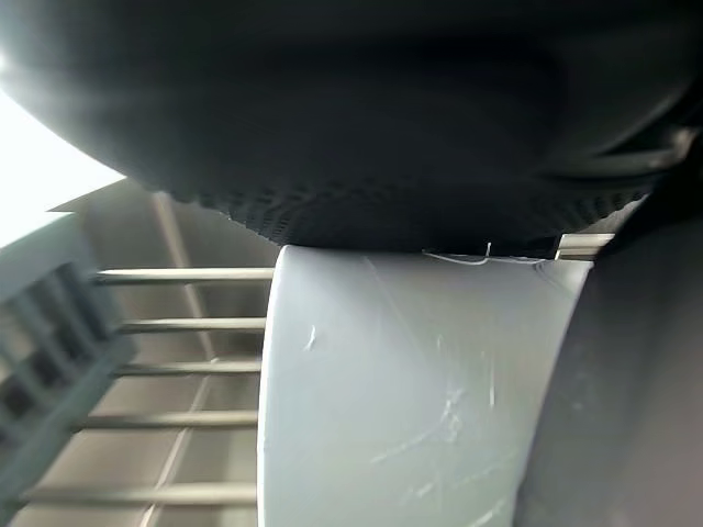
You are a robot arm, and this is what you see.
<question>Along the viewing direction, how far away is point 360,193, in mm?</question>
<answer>69</answer>
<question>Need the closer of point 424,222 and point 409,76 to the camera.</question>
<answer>point 409,76</answer>
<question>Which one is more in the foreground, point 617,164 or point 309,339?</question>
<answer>point 617,164</answer>
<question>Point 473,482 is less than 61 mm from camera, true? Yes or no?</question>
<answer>no</answer>
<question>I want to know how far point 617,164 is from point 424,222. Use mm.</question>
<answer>38</answer>
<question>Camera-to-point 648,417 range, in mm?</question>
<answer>64</answer>
